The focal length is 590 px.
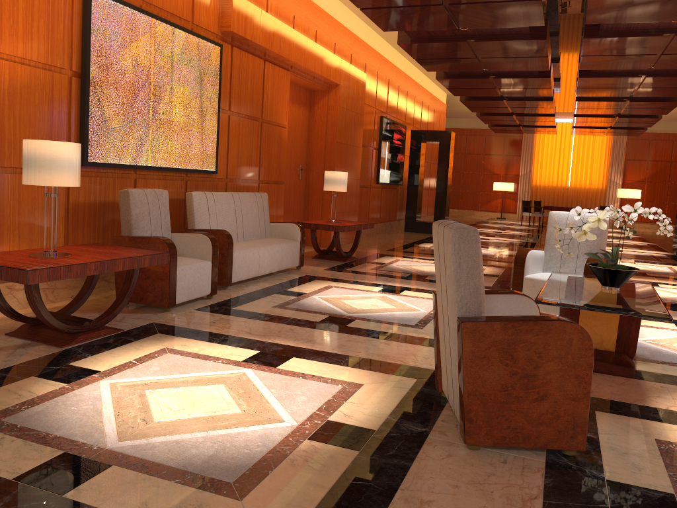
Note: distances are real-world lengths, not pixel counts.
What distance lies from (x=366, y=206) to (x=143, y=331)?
27.2 ft

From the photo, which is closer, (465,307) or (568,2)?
(465,307)

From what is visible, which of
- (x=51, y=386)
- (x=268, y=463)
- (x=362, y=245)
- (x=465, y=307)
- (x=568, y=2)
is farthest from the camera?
(x=362, y=245)

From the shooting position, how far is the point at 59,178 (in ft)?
11.9

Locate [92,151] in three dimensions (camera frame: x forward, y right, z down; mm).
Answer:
(4909, -2064, -665)

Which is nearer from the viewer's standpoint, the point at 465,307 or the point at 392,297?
the point at 465,307

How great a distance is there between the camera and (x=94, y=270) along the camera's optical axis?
3.68 metres

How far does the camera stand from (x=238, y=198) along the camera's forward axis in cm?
670

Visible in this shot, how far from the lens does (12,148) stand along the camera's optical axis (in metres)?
4.26

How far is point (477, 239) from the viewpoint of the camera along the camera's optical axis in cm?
252

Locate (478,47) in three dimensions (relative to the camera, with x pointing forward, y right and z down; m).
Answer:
(8.92, 2.13, -2.78)

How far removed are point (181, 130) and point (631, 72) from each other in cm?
832

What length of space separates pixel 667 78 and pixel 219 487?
1091 cm

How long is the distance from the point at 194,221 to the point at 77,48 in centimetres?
193

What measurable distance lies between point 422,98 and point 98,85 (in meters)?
12.0

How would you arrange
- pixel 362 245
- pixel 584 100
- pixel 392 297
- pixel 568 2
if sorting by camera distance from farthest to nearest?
pixel 584 100 → pixel 362 245 → pixel 568 2 → pixel 392 297

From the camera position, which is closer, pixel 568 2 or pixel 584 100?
pixel 568 2

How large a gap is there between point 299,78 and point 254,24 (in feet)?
5.96

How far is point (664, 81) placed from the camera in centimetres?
1062

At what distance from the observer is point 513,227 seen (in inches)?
752

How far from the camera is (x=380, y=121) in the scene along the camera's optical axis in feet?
40.8

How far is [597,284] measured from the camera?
4244mm

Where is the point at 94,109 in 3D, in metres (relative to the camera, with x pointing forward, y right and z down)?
(4.89, -2.04, -1.01)
